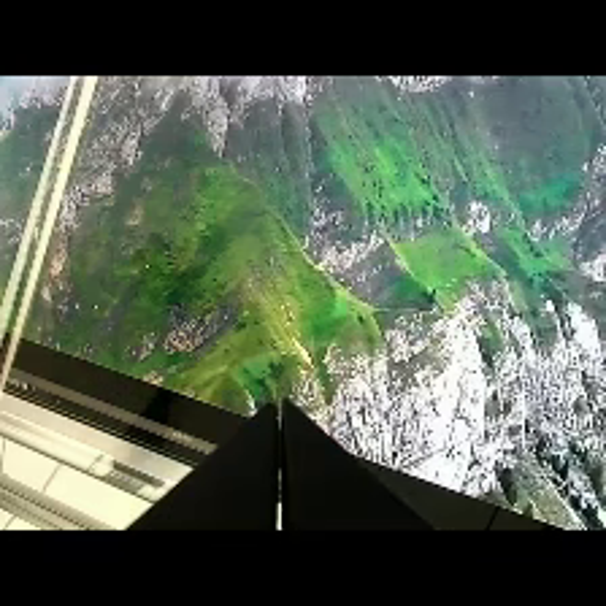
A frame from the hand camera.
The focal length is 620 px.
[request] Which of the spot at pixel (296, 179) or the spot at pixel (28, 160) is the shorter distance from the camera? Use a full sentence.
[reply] Of the spot at pixel (296, 179) and the spot at pixel (28, 160), the one in front from the camera's view is the spot at pixel (296, 179).
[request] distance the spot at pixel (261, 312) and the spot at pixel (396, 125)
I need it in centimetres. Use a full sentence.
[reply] The spot at pixel (396, 125) lies at a distance from the spot at pixel (261, 312) of about 22.8 cm.
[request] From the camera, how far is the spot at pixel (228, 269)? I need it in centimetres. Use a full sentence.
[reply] From the viewpoint of this photo, the spot at pixel (228, 269) is 66.2 cm away.
